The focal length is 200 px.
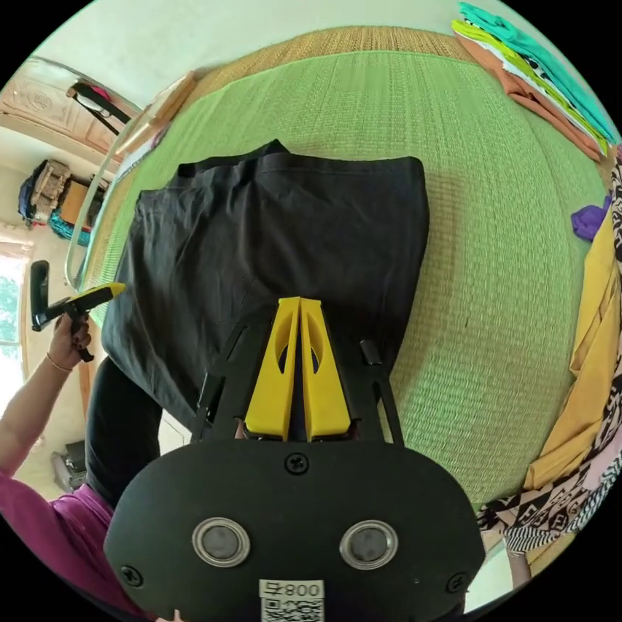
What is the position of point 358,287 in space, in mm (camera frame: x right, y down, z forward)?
(38, -19, 161)

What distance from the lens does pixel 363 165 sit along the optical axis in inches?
6.38

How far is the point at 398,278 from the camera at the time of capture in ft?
0.50

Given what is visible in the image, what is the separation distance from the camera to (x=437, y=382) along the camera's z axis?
0.14 metres

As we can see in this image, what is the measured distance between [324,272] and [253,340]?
10.3 cm

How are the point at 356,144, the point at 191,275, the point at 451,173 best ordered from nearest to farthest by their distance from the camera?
the point at 451,173
the point at 356,144
the point at 191,275

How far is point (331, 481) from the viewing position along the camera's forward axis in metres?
0.04

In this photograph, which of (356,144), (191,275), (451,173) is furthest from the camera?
(191,275)

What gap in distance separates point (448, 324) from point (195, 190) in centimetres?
33.9

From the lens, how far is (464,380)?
0.437 ft

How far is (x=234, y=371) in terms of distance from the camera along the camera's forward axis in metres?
0.07

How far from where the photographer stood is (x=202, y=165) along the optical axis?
241mm

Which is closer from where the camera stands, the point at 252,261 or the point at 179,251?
the point at 252,261

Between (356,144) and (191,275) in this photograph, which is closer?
(356,144)

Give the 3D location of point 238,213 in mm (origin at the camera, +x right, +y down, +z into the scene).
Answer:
(-82, -112, 208)

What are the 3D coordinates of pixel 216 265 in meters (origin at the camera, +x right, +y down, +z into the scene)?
(-0.106, -0.052, 0.212)

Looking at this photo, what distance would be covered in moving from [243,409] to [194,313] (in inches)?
7.71

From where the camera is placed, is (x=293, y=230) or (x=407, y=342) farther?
(x=293, y=230)

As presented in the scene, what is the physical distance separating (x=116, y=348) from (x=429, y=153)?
1.831 ft

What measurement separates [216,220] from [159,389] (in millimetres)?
245

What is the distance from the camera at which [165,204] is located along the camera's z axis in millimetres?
252

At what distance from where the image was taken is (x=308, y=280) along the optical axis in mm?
176

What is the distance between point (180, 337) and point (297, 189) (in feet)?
0.72
